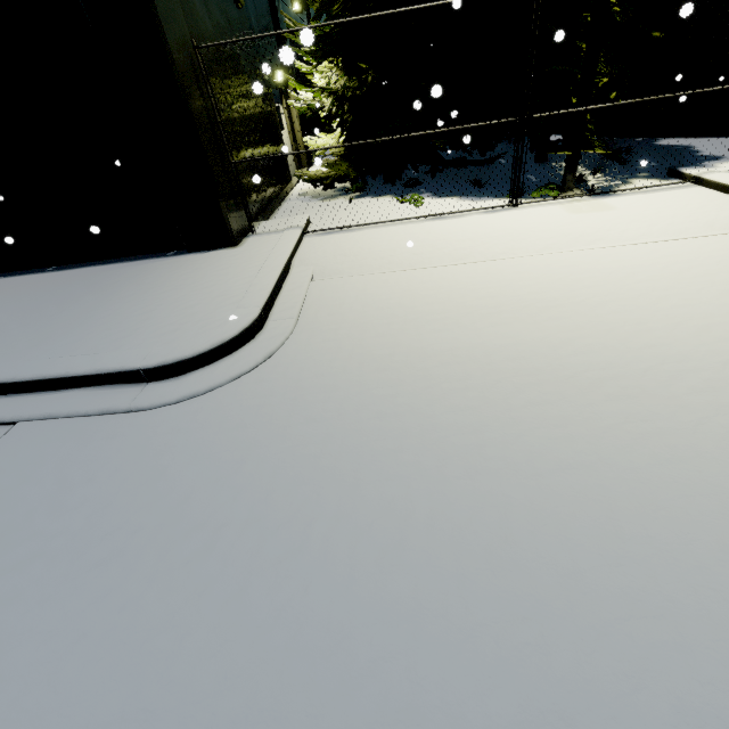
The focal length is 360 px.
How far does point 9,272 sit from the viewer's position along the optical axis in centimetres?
745

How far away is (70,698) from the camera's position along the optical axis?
188 cm

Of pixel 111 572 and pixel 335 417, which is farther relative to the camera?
pixel 335 417

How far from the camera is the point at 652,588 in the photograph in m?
1.93

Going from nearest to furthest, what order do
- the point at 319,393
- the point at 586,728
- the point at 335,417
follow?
the point at 586,728, the point at 335,417, the point at 319,393

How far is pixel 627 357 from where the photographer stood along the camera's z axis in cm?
338

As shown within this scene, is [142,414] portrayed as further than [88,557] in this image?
Yes

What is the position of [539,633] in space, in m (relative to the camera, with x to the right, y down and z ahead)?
(0.88, 1.36, 1.84)

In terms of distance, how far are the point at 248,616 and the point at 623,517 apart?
7.55ft

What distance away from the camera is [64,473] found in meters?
3.15

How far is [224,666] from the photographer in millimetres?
1891

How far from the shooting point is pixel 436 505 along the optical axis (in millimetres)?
2463

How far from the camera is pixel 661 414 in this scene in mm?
2816

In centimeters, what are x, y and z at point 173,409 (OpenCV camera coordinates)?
(-190, 45, 362)

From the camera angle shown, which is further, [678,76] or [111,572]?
[678,76]

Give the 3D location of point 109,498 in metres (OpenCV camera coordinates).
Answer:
(-2.00, 1.05, 2.87)

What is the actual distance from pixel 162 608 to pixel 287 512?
2.87ft

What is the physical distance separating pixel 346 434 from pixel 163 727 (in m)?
1.93

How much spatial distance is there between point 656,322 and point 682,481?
2.01 metres

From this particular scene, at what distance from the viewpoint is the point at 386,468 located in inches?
108

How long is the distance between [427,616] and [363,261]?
5038 millimetres

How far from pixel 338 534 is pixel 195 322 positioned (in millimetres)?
3311

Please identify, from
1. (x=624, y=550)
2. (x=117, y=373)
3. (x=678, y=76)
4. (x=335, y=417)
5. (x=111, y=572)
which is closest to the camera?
(x=624, y=550)
